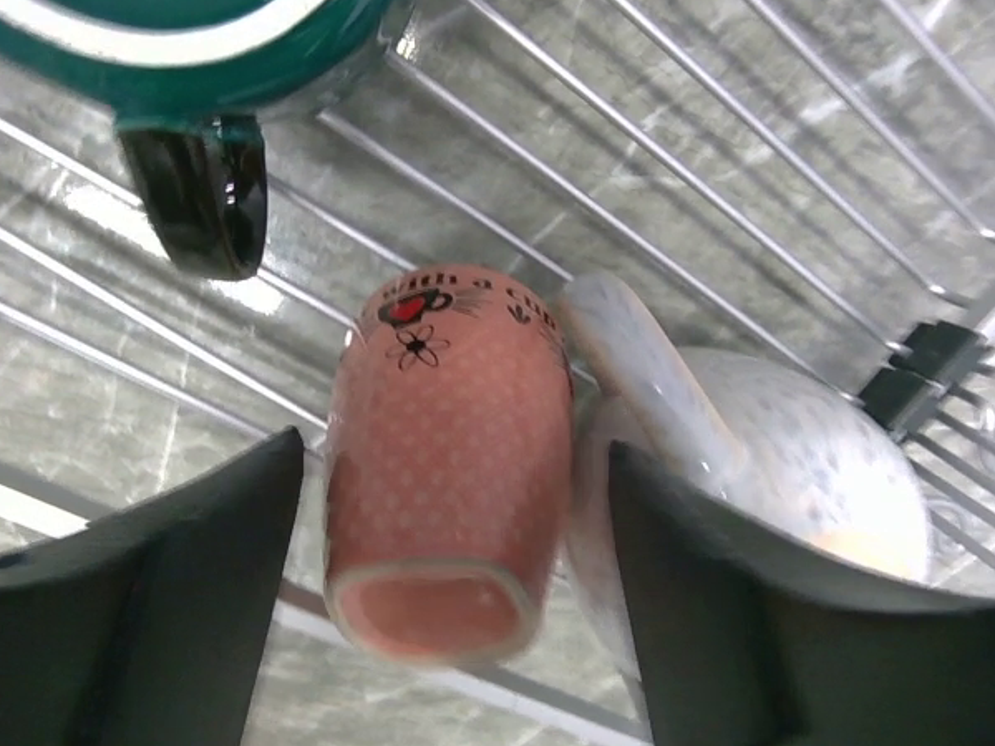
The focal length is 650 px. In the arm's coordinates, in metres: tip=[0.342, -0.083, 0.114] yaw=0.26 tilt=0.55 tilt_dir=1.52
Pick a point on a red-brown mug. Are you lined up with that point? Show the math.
Red-brown mug: pixel (450, 469)
Going straight down, the gripper lands at: (454, 450)
Error right in the image ≈ -0.003 m
Error up in the image ≈ 0.004 m
Image right, in the arm's axes = (cos(yaw), sin(yaw)) = (cos(0.26), sin(0.26)) = (0.966, 0.257)
Image up, in the arm's axes = (-sin(yaw), cos(yaw)) = (-0.257, 0.966)
Move = error right · image right + error up · image up = -0.003 · (0.966, 0.257) + 0.004 · (-0.257, 0.966) = (-0.004, 0.003) m
Goal = tip + move = (0.342, -0.083) + (-0.004, 0.003) = (0.338, -0.080) m
Length of the move = √((-0.004)² + 0.003²) = 0.005 m
Lined up (within 0.02 m)? 0.005 < 0.02, so yes
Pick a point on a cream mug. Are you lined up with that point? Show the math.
Cream mug: pixel (781, 469)
Going straight down, the gripper lands at: (454, 450)
Error right in the image ≈ 0.072 m
Error up in the image ≈ -0.002 m
Image right, in the arm's axes = (cos(yaw), sin(yaw)) = (cos(0.26), sin(0.26)) = (0.966, 0.257)
Image up, in the arm's axes = (-sin(yaw), cos(yaw)) = (-0.257, 0.966)
Move = error right · image right + error up · image up = 0.072 · (0.966, 0.257) + (-0.002) · (-0.257, 0.966) = (0.070, 0.017) m
Goal = tip + move = (0.342, -0.083) + (0.070, 0.017) = (0.412, -0.066) m
Length of the move = √(0.070² + 0.017²) = 0.072 m
Lined up (within 0.02 m)? 0.072 ≥ 0.02, so no
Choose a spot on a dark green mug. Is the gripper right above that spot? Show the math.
Dark green mug: pixel (168, 22)
Going straight down, the gripper lands at: (454, 450)
Error right in the image ≈ -0.043 m
Error up in the image ≈ 0.083 m
Image right, in the arm's axes = (cos(yaw), sin(yaw)) = (cos(0.26), sin(0.26)) = (0.966, 0.257)
Image up, in the arm's axes = (-sin(yaw), cos(yaw)) = (-0.257, 0.966)
Move = error right · image right + error up · image up = -0.043 · (0.966, 0.257) + 0.083 · (-0.257, 0.966) = (-0.063, 0.069) m
Goal = tip + move = (0.342, -0.083) + (-0.063, 0.069) = (0.279, -0.014) m
Length of the move = √((-0.063)² + 0.069²) = 0.093 m
Lined up (within 0.02 m)? 0.093 ≥ 0.02, so no
